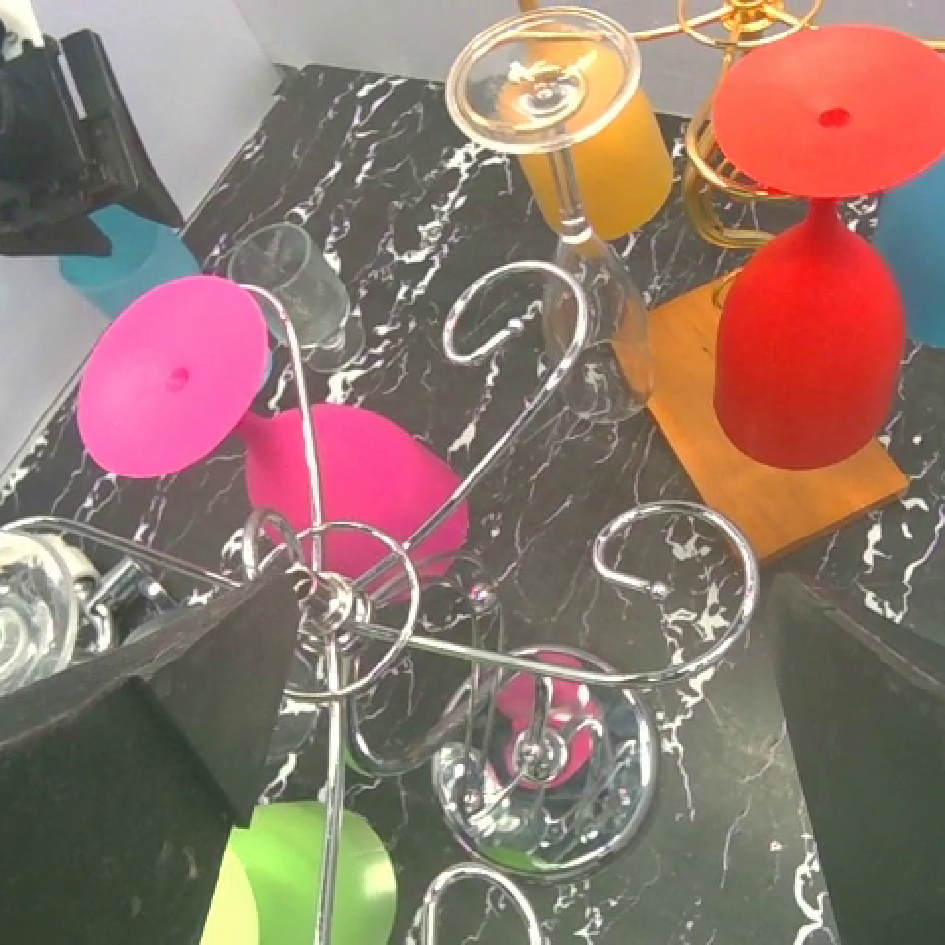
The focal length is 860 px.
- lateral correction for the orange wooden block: right: 16.5 centimeters
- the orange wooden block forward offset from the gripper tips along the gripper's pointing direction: 26.0 centimeters
